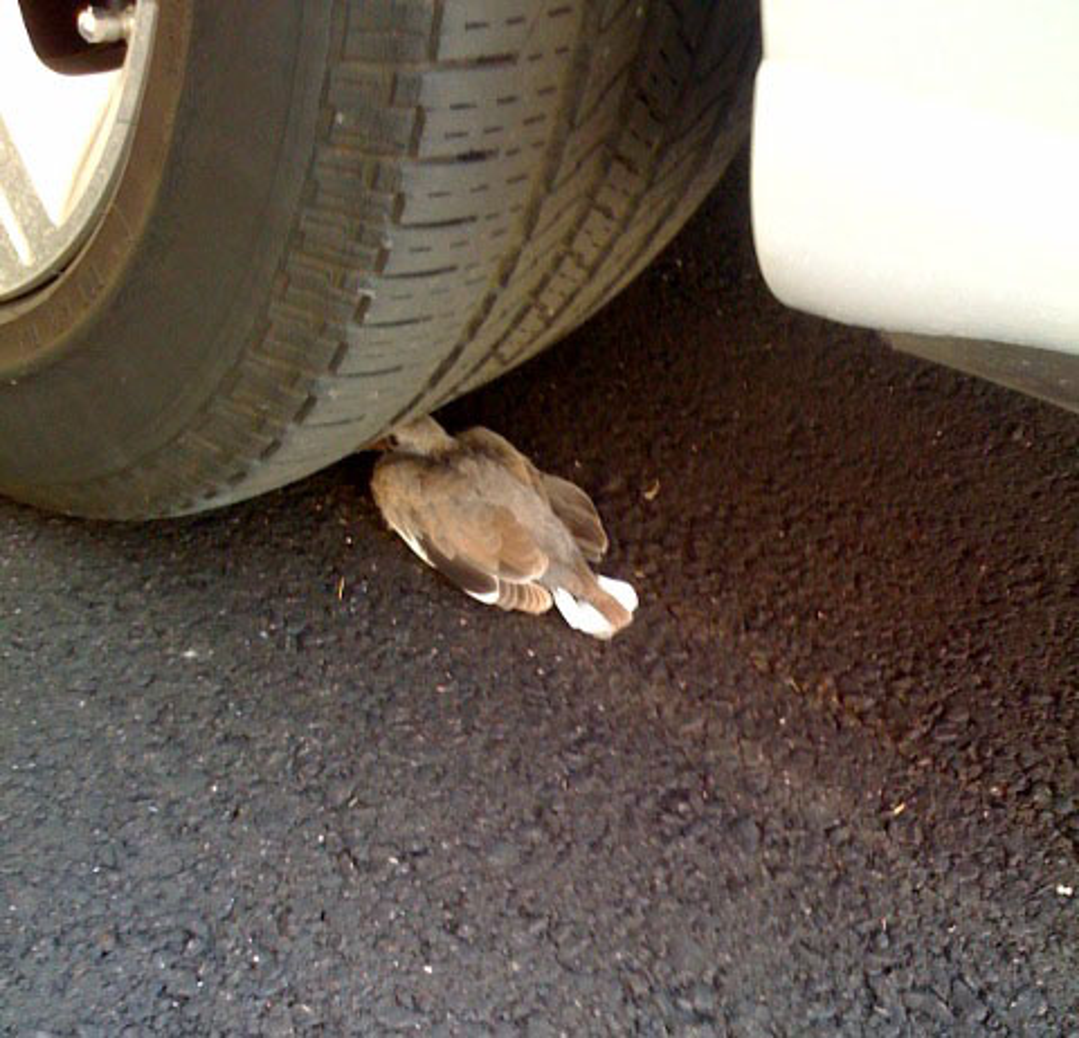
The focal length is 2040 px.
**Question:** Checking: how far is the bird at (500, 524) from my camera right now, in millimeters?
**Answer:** 1119 mm

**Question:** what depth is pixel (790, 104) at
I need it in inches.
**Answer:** 31 in

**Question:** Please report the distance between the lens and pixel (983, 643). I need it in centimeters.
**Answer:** 109 cm

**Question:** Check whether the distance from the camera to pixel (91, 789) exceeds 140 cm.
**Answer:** no

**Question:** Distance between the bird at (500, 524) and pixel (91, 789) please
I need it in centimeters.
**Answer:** 27 cm

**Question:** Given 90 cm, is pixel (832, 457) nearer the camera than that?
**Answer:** no

